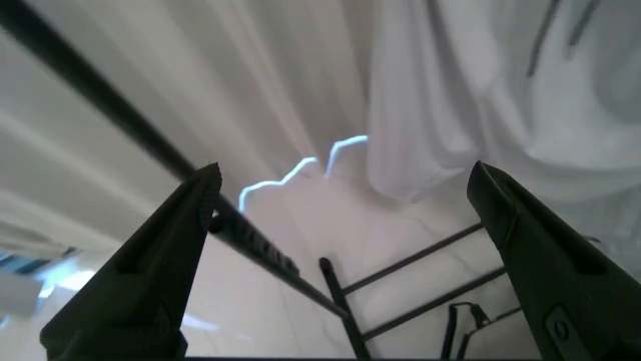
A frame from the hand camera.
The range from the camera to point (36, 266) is one hundred thirty-five centimetres.
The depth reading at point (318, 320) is one hundred centimetres.
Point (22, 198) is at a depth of ninety-three centimetres.
